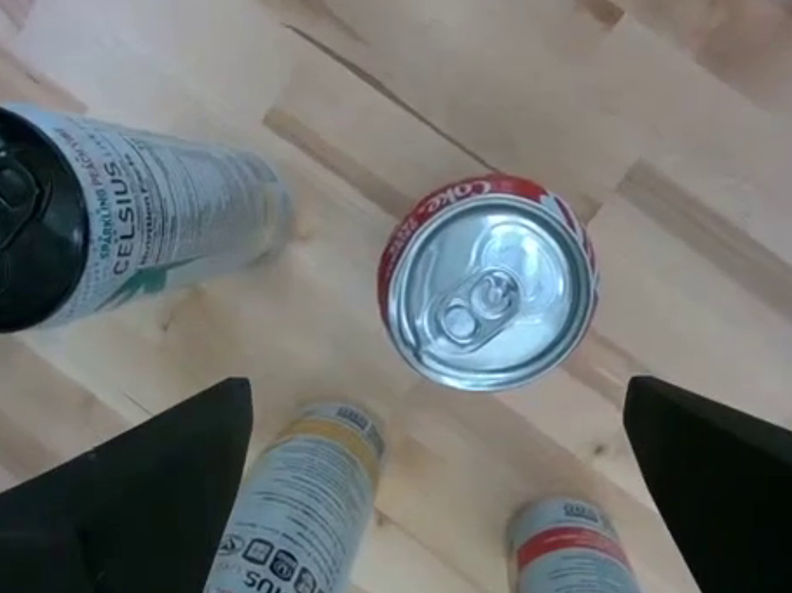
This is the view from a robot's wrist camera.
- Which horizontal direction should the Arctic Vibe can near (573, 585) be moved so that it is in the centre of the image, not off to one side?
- Left.
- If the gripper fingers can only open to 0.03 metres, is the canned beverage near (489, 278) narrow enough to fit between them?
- No.
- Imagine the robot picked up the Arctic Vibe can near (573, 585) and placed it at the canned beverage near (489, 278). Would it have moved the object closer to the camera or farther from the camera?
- Closer.
